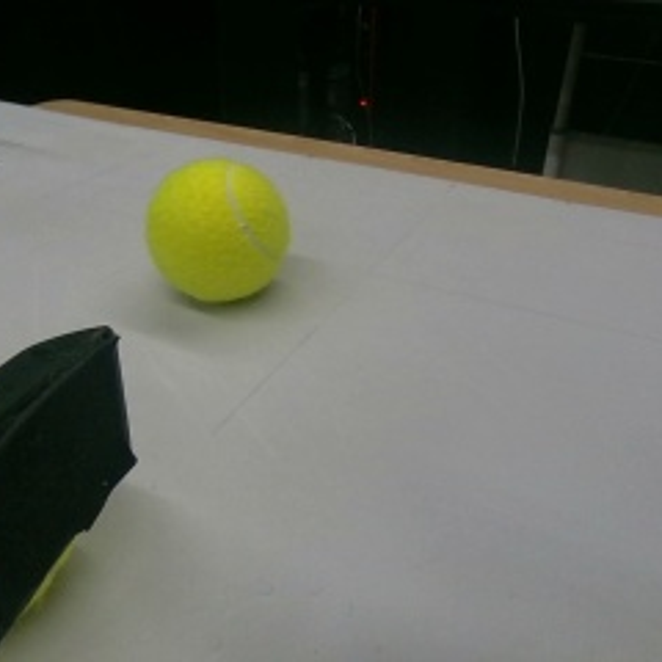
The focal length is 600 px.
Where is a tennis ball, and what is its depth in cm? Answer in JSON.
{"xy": [216, 213], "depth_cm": 24.9}
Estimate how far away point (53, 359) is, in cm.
8.0
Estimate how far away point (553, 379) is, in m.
0.25
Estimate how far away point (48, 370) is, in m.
0.08
